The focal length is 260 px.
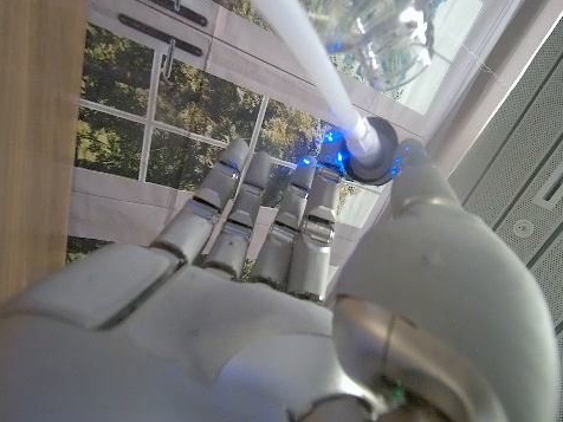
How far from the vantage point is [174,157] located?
1.861ft

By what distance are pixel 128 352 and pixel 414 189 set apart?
87 mm

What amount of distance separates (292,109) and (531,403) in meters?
0.586

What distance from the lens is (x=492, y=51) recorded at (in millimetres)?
609

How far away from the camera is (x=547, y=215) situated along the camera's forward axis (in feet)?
3.242

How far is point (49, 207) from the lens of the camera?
450 mm

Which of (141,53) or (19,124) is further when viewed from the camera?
(141,53)

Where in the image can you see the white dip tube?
(304, 57)

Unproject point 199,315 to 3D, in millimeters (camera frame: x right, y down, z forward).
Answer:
(-20, 24, 66)

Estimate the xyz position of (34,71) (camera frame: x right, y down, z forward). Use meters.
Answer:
(-0.277, -0.146, 0.330)

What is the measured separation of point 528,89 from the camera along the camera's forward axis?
113.6 cm

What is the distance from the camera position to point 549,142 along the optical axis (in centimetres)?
103.0

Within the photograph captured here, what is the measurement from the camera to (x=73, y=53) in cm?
41.8

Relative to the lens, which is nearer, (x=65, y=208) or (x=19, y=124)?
(x=19, y=124)

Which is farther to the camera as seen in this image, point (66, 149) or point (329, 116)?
point (329, 116)

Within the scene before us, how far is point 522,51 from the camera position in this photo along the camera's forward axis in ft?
1.957

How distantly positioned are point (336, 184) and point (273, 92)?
0.468 m

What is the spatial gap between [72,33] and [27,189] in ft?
0.682

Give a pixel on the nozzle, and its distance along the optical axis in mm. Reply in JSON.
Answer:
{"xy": [370, 151], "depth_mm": 128}
